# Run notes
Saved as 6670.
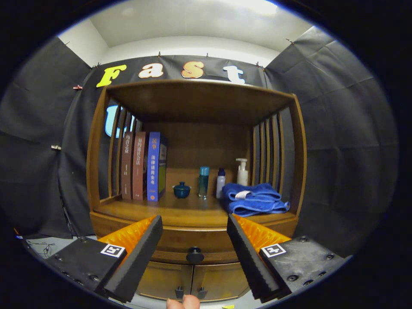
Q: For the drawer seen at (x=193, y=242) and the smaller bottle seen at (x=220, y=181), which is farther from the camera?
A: the smaller bottle
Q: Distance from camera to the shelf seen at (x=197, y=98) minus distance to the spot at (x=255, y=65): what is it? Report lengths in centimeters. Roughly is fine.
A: -72 cm
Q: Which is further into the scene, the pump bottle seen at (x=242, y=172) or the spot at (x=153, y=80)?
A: the pump bottle seen at (x=242, y=172)
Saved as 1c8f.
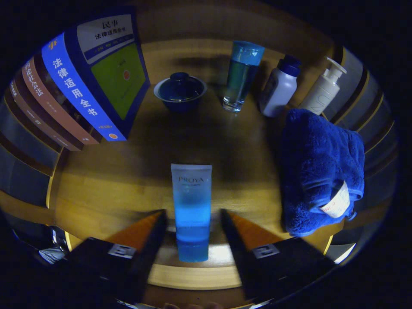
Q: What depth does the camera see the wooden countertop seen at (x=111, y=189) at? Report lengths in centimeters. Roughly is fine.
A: 15 cm
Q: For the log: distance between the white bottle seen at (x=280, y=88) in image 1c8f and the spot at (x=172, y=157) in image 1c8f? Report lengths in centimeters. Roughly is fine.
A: 18 cm
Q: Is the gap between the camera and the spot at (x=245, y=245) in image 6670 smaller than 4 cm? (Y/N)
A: N
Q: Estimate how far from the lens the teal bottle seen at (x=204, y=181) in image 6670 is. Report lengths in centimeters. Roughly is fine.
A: 52 cm
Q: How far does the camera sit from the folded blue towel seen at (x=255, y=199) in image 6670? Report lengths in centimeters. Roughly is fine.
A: 33 cm
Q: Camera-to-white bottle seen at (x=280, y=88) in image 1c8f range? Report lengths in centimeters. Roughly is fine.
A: 16 cm
